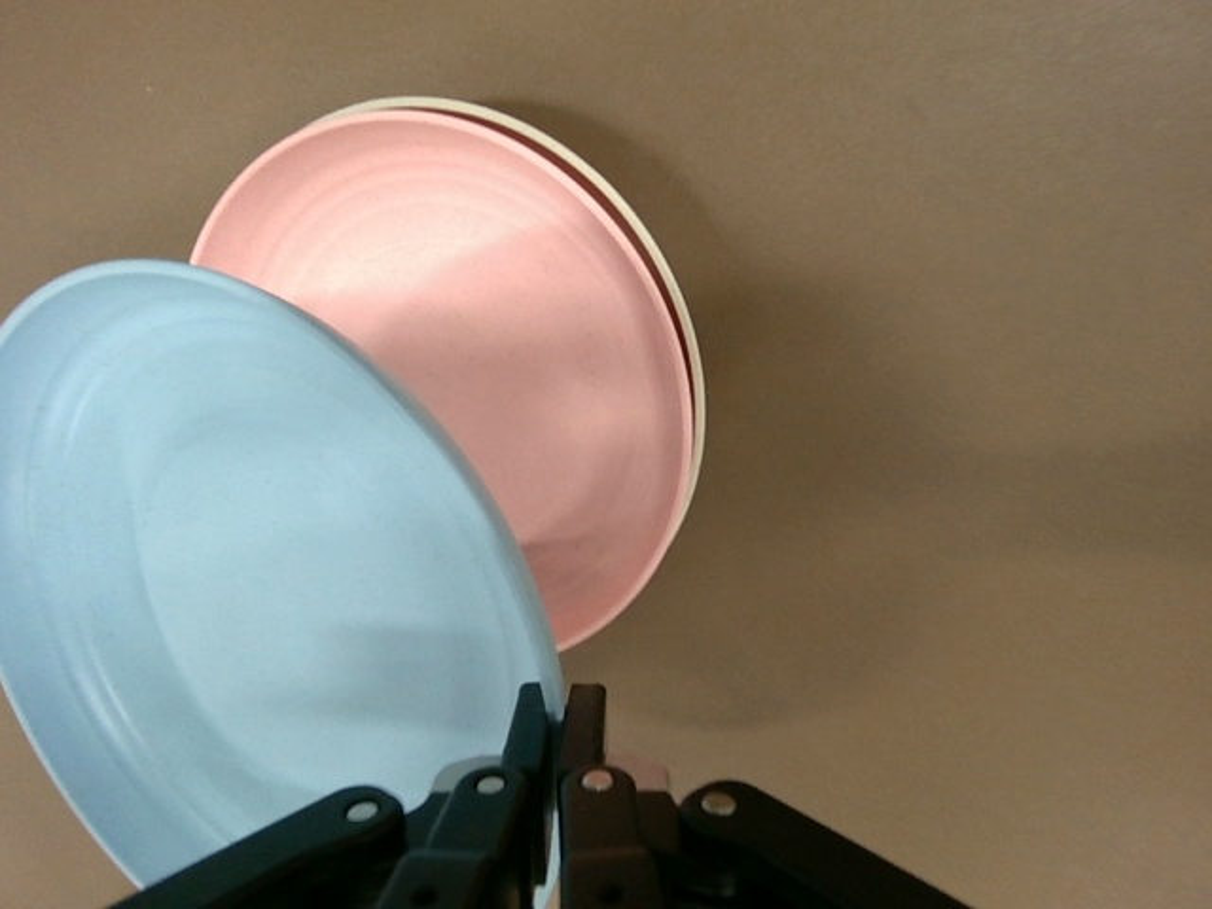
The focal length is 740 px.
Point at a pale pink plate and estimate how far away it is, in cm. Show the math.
Location: (423, 231)
Endpoints: (300, 130), (677, 525)
Span in pixels = √((677 − 300)² + (525 − 130)²) = 546 px
Real span ≈ 17.4 cm
Depth = focal length × real span ÷ span in pixels = 740 × 17.4 ÷ 546 = 23.6 cm
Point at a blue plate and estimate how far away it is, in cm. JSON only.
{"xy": [271, 606], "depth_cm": 19.7}
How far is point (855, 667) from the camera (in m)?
0.28
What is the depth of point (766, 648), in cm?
28.8
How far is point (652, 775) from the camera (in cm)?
13.2
